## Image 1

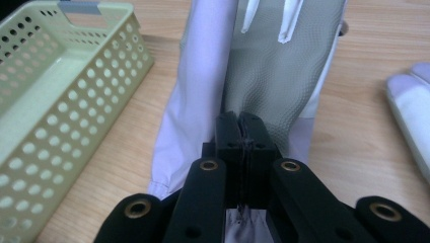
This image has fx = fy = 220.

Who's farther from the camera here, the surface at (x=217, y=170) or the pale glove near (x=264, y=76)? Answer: The pale glove near (x=264, y=76) is further.
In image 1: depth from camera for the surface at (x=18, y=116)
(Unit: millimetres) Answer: It's roughly 318 millimetres from the lens.
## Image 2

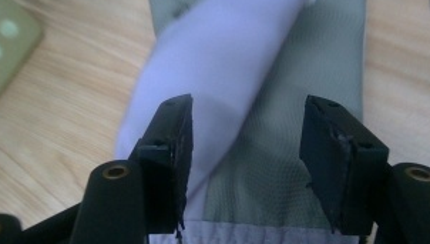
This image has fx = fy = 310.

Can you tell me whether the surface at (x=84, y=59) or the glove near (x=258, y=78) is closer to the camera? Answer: That's the glove near (x=258, y=78).
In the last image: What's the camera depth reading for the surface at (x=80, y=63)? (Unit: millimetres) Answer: Somewhere near 177 millimetres.
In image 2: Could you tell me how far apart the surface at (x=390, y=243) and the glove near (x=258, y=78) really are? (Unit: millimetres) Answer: Around 59 millimetres, point to point.
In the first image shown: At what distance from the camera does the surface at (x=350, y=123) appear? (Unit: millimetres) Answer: Roughly 218 millimetres from the viewpoint.
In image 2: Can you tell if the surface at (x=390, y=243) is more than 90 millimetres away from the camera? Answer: no
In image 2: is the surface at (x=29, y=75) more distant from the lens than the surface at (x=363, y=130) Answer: yes
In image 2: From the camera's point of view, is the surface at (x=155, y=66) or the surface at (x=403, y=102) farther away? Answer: The surface at (x=403, y=102) sits farther back.
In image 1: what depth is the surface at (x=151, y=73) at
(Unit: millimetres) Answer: That's 314 millimetres.
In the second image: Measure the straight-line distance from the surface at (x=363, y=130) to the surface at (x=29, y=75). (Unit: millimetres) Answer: Estimated: 181 millimetres.
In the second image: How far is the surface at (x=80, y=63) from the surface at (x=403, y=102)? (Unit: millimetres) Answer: ~171 millimetres
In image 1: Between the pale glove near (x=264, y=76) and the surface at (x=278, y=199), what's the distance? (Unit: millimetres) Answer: I get 72 millimetres.
